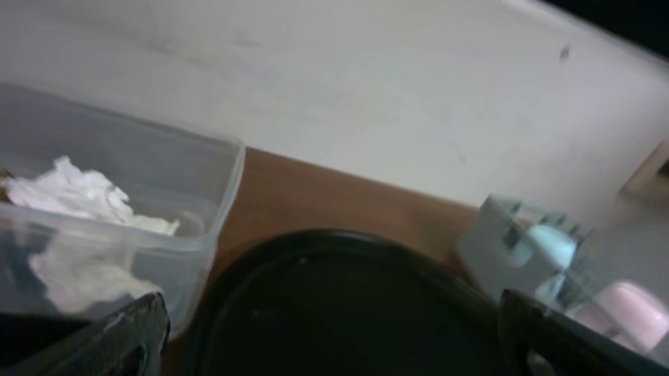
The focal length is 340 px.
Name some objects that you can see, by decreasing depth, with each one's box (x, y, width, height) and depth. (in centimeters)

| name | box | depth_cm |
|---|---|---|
| clear plastic container | [0, 85, 245, 252] | 38.0 |
| black round tray | [183, 231, 322, 145] | 34.1 |
| white crumpled tissue | [4, 157, 176, 78] | 30.2 |

